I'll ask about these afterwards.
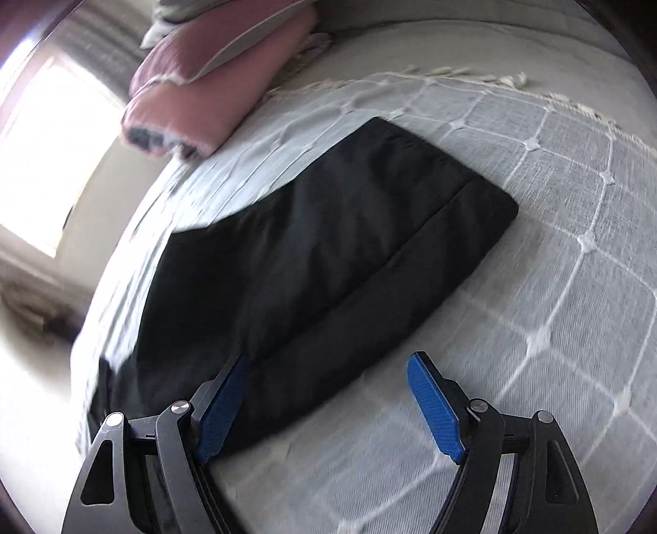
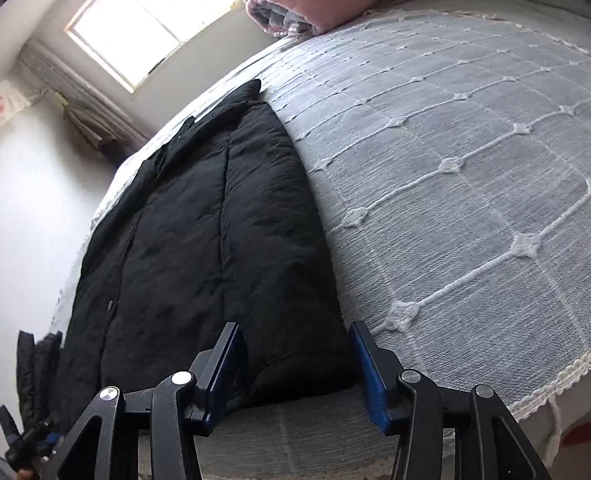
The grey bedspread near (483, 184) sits 11.9 cm from the camera.
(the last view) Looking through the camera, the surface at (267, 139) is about 26.2 cm away.
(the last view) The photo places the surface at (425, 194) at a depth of 14.0 cm.
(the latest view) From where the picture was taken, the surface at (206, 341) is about 14.7 cm away.
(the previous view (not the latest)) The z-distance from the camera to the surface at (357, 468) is 9.6 cm.
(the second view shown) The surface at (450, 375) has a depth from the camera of 8.1 cm.
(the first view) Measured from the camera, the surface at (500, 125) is 11.6 cm away.
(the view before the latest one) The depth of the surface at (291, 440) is 11.8 cm.
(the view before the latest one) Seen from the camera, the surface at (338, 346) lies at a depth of 12.2 cm.
